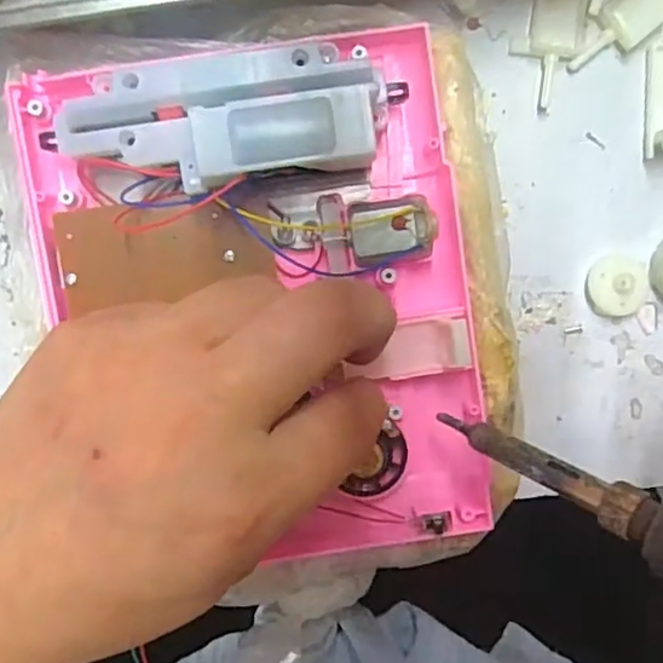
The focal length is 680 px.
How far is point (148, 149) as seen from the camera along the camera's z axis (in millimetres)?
199

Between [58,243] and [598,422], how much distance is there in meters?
0.207

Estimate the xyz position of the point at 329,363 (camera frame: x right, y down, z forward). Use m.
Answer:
(0.000, 0.008, 0.159)

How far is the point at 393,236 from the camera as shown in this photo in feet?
0.683

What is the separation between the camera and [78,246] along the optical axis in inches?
8.50

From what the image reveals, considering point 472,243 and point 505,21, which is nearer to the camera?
point 472,243

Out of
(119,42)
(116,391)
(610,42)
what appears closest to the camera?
(116,391)

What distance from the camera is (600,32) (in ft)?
0.809

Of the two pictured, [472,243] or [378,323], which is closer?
[378,323]

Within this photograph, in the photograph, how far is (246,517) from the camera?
14.9 centimetres

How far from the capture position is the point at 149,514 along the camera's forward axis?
0.147m

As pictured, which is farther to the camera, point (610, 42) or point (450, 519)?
point (610, 42)

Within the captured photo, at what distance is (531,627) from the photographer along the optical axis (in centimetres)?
33.0

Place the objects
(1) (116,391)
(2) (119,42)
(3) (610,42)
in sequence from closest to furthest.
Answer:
(1) (116,391), (2) (119,42), (3) (610,42)

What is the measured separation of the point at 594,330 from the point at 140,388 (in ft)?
0.594

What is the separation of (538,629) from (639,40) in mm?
265

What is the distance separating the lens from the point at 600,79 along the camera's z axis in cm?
25.1

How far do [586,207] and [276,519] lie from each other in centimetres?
17.5

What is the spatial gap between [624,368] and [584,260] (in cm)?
4.5

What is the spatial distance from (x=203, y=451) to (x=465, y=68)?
15.0cm

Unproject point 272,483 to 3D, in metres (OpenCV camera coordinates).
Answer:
(-0.013, 0.035, 0.155)

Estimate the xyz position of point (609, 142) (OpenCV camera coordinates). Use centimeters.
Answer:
(10.4, -7.1, 25.4)

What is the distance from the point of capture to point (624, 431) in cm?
26.4
